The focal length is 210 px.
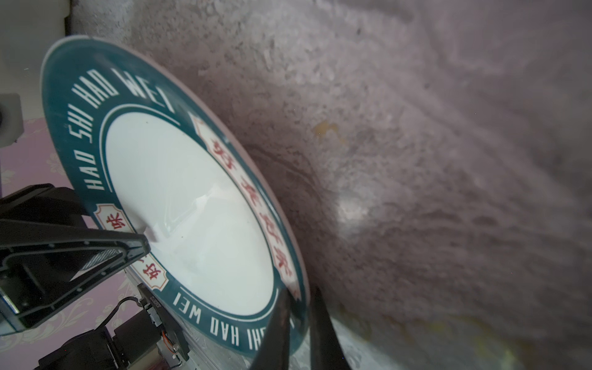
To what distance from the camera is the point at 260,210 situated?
0.08 meters

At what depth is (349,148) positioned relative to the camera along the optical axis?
6.3cm

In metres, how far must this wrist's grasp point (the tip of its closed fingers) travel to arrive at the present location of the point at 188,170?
0.08

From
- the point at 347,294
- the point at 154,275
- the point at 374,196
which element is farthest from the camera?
the point at 154,275

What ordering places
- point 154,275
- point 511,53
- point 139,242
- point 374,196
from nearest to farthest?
point 511,53 < point 374,196 < point 139,242 < point 154,275

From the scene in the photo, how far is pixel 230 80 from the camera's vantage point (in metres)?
0.08

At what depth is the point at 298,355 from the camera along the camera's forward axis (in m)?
0.12

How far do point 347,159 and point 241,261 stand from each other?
7.9 centimetres

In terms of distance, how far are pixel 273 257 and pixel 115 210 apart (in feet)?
0.48

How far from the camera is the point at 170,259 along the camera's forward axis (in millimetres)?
171

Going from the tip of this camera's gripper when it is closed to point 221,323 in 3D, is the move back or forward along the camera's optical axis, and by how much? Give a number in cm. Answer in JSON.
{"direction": "forward", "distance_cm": 5.6}

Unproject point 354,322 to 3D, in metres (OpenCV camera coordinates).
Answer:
(0.023, 0.055, 0.086)

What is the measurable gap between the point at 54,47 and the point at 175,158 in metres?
0.06

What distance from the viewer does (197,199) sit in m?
0.11

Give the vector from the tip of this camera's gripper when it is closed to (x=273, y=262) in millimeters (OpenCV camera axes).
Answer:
(-10, -15, 3)

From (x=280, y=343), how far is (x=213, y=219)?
65mm

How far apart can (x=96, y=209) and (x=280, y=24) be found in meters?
0.18

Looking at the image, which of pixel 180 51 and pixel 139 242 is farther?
pixel 139 242

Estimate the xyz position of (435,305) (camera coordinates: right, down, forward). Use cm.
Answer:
(4.1, 3.5, 6.2)

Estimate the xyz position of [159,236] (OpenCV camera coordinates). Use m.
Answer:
(-0.107, 0.040, 0.160)

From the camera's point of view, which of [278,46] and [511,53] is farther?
[278,46]

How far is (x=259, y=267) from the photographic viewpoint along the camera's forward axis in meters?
0.10

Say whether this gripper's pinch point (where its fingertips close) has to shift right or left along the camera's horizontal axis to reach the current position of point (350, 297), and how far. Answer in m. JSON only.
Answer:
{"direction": "right", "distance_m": 0.022}

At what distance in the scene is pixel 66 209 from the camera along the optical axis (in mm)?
157

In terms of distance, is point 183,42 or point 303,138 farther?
point 183,42

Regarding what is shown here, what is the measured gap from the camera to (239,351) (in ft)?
0.45

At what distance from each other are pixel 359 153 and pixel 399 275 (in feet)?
0.13
